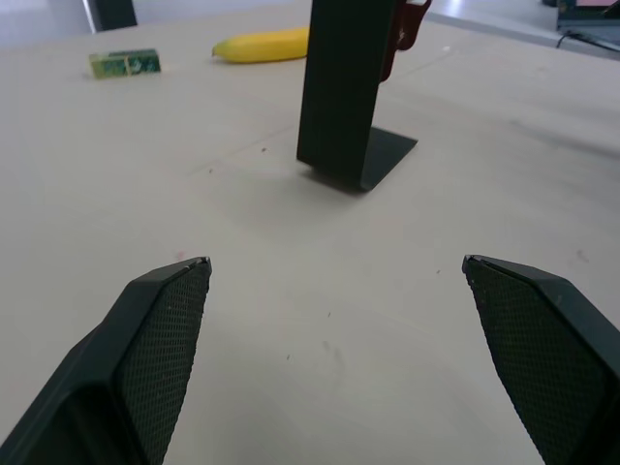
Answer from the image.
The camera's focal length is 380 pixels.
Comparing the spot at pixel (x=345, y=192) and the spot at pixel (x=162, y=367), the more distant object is the spot at pixel (x=345, y=192).
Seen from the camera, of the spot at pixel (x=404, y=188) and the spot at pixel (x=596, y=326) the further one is the spot at pixel (x=404, y=188).
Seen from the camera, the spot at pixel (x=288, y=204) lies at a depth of 0.254 metres.
